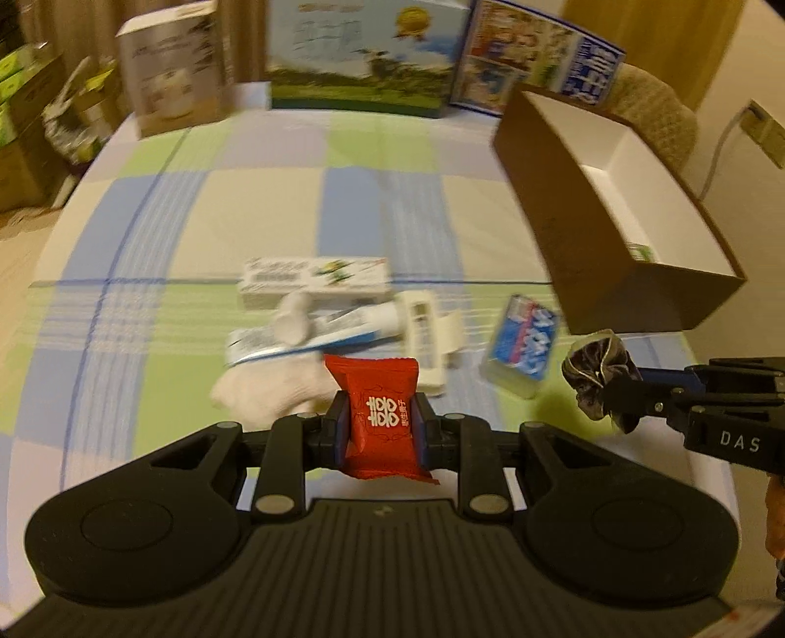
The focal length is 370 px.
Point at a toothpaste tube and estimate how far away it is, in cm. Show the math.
Pixel: (366, 324)
Opposite edges: (226, 351), (402, 318)
Apparent size = √((402 − 226)² + (351 − 318)²) = 179 px
Physical size ≈ 14.2 cm
Depth = focal length × physical size / apparent size = 370 × 14.2 / 179 = 29.4 cm
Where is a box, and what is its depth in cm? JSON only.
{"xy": [617, 193], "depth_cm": 51.7}
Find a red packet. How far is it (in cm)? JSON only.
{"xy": [380, 386], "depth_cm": 15.0}
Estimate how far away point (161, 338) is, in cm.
27.3
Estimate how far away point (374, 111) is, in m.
0.52
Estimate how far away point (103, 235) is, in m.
0.32
